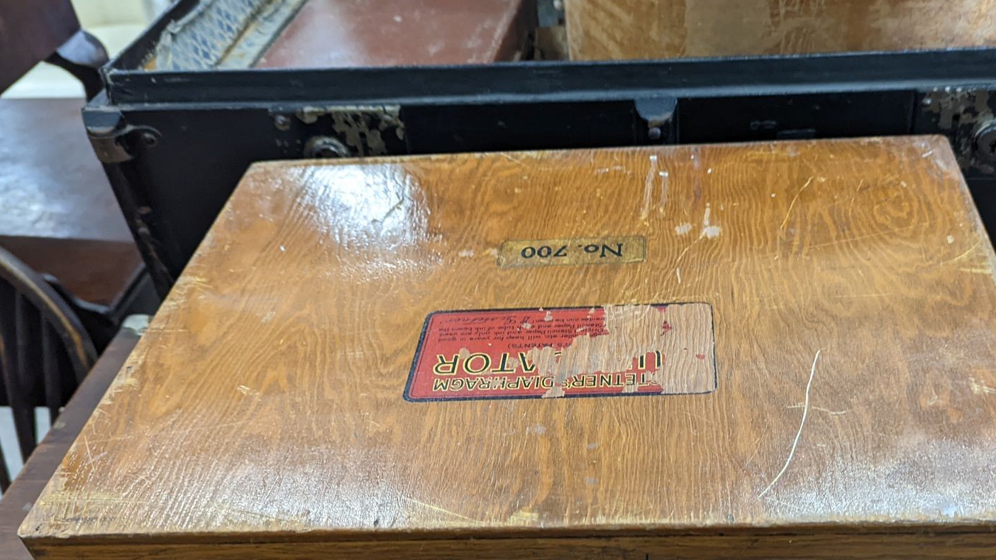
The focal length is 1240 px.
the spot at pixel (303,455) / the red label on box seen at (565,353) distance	10 cm.
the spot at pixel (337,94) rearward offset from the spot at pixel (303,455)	16 cm.
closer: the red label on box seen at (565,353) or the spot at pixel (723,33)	The red label on box seen at (565,353).
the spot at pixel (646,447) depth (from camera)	44 cm.
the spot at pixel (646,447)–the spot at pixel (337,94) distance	28 cm.
